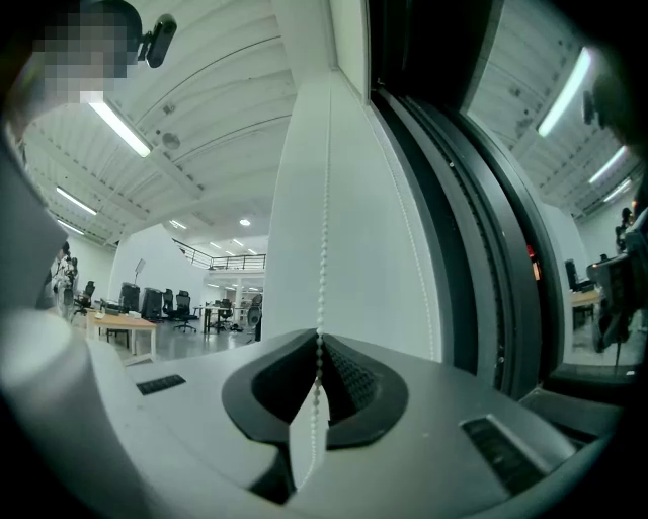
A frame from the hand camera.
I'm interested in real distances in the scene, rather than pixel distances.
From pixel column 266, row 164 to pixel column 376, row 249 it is 183 centimeters.
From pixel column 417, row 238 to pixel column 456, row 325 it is 13 centimeters.
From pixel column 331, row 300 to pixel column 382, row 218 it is 14 centimeters.
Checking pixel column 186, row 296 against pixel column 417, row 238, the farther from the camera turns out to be pixel column 186, row 296.
